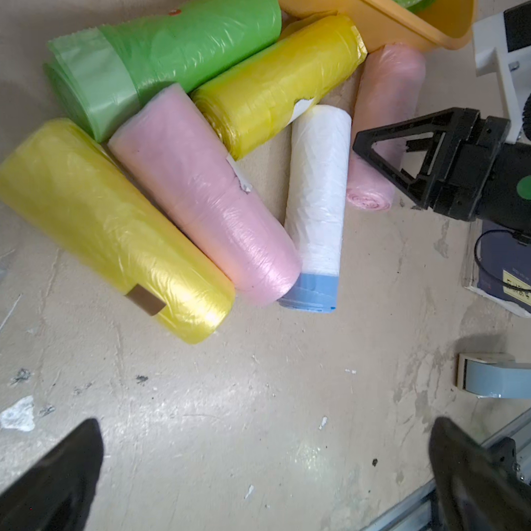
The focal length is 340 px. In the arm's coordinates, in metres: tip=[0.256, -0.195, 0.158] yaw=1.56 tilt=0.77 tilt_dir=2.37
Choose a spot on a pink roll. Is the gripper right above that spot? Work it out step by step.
Pink roll: pixel (169, 147)
Going straight down, the gripper lands at: (143, 338)
Gap right in the picture ≈ -0.001 m
Gap up in the picture ≈ 0.101 m
Picture right, in the arm's axes = (cos(yaw), sin(yaw)) = (cos(1.56), sin(1.56)) = (0.011, 1.000)
Picture up, in the arm's axes = (-sin(yaw), cos(yaw)) = (-1.000, 0.011)
Move = gap right × picture right + gap up × picture up = -0.001 × (0.011, 1.000) + 0.101 × (-1.000, 0.011) = (-0.101, 0.000) m
New position = tip + move = (0.256, -0.195) + (-0.101, 0.000) = (0.155, -0.195) m
Distance to move = √((-0.101)² + 0.000²) = 0.101 m
Lined up (within 0.02 m)? 0.101 ≥ 0.02, so no
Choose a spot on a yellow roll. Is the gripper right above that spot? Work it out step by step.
Yellow roll: pixel (59, 182)
Going straight down, the gripper lands at: (143, 338)
Gap right in the picture ≈ -0.049 m
Gap up in the picture ≈ 0.078 m
Picture right, in the arm's axes = (cos(yaw), sin(yaw)) = (cos(1.56), sin(1.56)) = (0.011, 1.000)
Picture up, in the arm's axes = (-sin(yaw), cos(yaw)) = (-1.000, 0.011)
Move = gap right × picture right + gap up × picture up = -0.049 × (0.011, 1.000) + 0.078 × (-1.000, 0.011) = (-0.079, -0.048) m
New position = tip + move = (0.256, -0.195) + (-0.079, -0.048) = (0.177, -0.243) m
Distance to move = √((-0.079)² + (-0.048)²) = 0.092 m
Lined up (within 0.02 m)? 0.092 ≥ 0.02, so no
